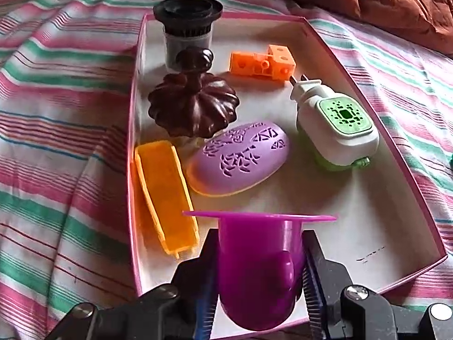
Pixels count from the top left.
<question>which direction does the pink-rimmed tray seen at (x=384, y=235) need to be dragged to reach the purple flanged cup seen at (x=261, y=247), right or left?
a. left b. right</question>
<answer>a</answer>
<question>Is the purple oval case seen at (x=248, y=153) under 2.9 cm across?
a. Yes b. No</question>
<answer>b</answer>
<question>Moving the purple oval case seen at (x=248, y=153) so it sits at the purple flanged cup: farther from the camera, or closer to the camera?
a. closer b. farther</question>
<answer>a</answer>
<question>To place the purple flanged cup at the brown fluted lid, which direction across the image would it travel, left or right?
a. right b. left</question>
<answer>b</answer>
